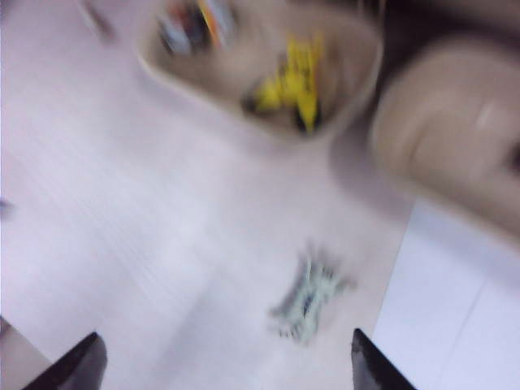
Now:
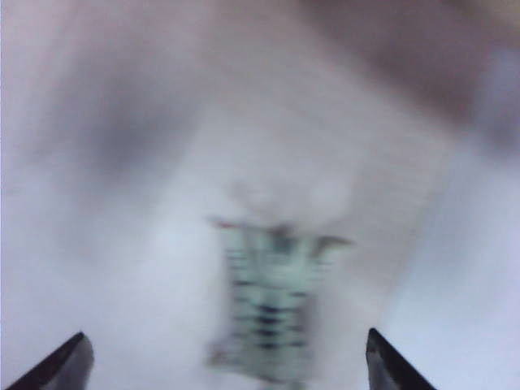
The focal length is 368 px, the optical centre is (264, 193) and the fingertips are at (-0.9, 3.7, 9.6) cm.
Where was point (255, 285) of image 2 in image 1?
[307, 288]
